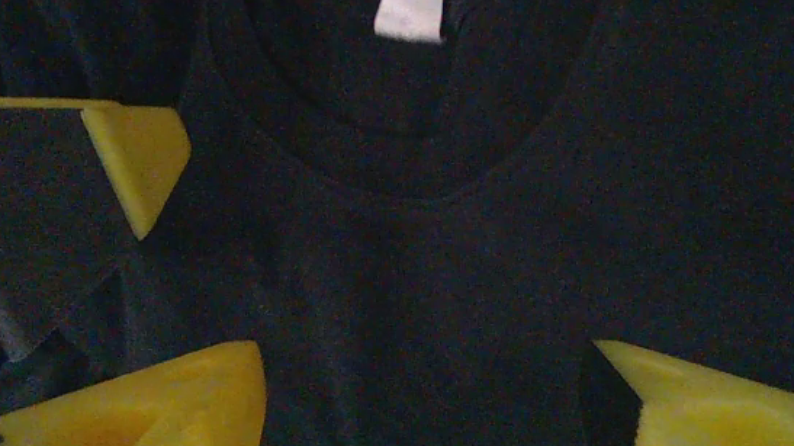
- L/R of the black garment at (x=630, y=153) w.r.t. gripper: right
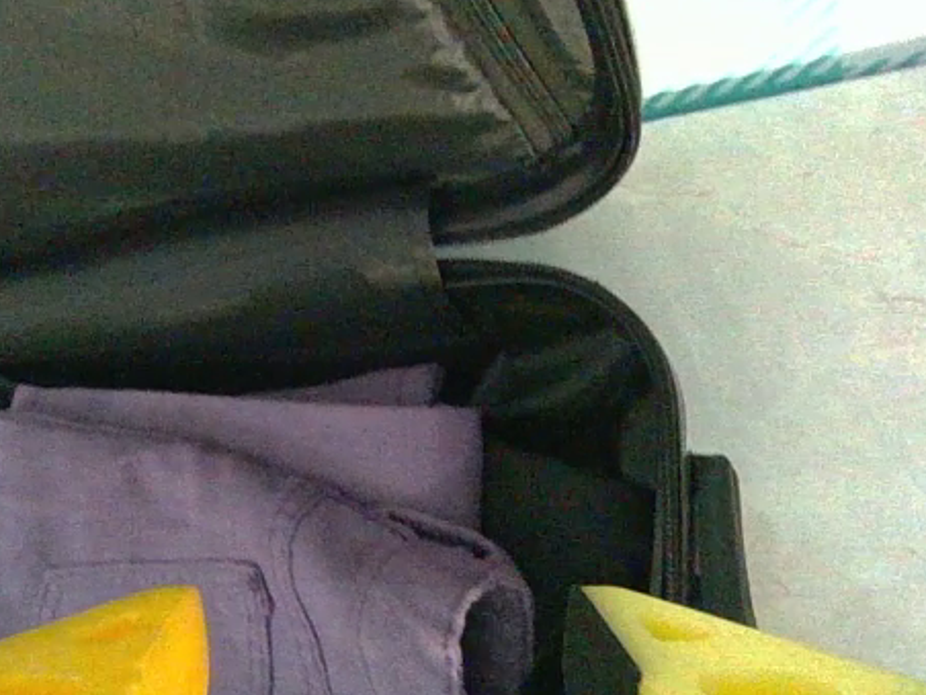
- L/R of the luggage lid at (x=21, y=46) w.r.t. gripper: left
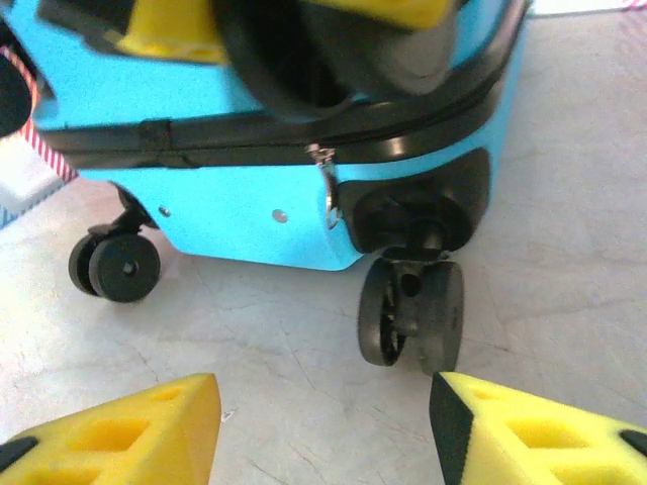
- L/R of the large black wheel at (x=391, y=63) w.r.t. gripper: right
